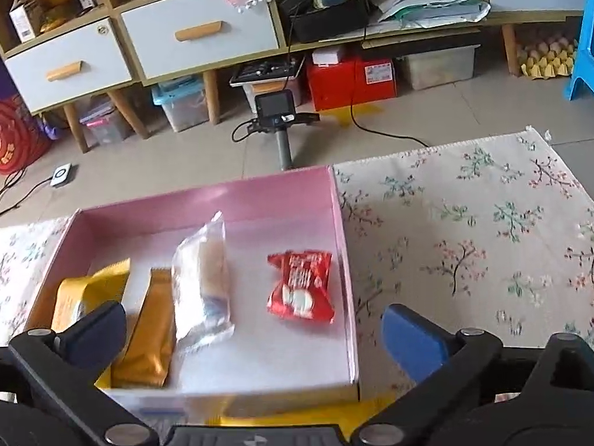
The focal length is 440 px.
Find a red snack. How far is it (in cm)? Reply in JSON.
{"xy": [302, 285], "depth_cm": 29.2}
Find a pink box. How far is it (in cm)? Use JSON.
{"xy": [341, 257], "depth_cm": 30.1}
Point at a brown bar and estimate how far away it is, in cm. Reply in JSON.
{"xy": [150, 330], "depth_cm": 31.9}
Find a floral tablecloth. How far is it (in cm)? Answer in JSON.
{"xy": [517, 245], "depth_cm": 30.4}
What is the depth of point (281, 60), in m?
1.098
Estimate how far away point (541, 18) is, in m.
0.890
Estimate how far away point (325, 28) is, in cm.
98.2
